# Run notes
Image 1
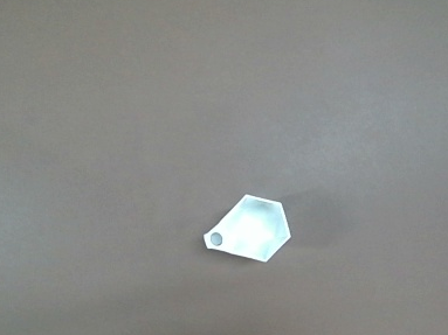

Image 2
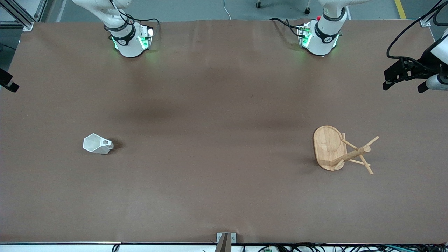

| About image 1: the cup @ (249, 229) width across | 10.0 cm. |
